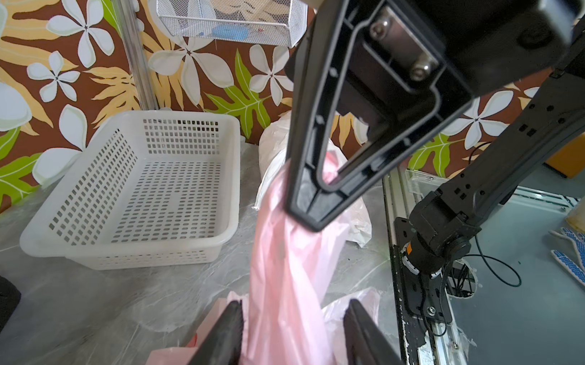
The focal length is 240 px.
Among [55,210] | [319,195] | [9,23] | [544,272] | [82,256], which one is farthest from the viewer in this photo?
[544,272]

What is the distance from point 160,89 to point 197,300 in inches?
24.13

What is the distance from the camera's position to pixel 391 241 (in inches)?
19.60

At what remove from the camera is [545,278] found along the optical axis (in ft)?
1.569

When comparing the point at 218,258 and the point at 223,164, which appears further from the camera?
the point at 223,164

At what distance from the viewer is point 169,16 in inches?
17.73

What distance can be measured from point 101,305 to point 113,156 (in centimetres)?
26.1

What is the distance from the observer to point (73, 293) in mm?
358

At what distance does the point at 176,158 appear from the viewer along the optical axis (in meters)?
0.588

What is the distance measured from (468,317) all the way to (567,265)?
0.297 meters

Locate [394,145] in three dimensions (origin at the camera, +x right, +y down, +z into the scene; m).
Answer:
(0.038, -0.013, 0.090)

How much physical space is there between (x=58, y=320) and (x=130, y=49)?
2.009 ft

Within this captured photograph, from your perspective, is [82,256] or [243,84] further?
[243,84]

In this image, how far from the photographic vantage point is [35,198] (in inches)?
18.43

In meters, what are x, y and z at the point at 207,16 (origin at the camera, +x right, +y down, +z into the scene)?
(-0.203, -0.372, 0.569)

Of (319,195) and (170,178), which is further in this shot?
(170,178)

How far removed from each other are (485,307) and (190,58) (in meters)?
0.832

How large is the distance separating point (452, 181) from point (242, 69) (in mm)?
537

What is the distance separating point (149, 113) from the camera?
1.772 feet

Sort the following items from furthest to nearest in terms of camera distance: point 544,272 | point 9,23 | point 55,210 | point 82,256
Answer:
point 544,272, point 9,23, point 55,210, point 82,256

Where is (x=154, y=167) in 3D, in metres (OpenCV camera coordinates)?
(-0.320, -0.033, 0.561)

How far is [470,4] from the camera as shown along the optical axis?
0.079m

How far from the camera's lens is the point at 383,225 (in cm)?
52.9
